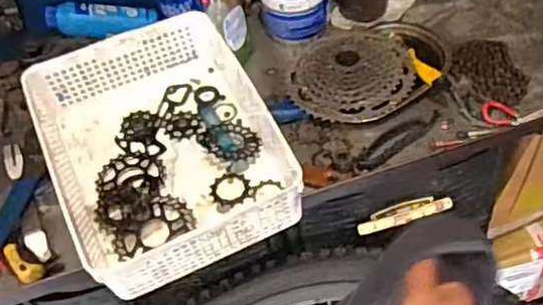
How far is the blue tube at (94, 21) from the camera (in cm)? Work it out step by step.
Opposite edges: (44, 13), (156, 22)
Physical size ≈ 16.5 cm
Size in pixels = √((156 − 44)² + (22 − 13)²) = 112 px
Focal length ≈ 630 px
Depth = focal length × physical size ÷ size in pixels = 630 × 16.5 ÷ 112 = 92.8 cm
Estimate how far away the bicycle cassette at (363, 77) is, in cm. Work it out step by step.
Opposite edges: (289, 85), (422, 85)
Physical size ≈ 18.4 cm
Size in pixels = 422 − 289 = 133 px
Depth = focal length × physical size ÷ size in pixels = 630 × 18.4 ÷ 133 = 87.2 cm
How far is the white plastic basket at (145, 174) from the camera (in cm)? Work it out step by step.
Opposite edges: (117, 35), (209, 267)
Physical size ≈ 30.4 cm
Size in pixels = √((209 − 117)² + (267 − 35)²) = 250 px
Depth = focal length × physical size ÷ size in pixels = 630 × 30.4 ÷ 250 = 76.6 cm
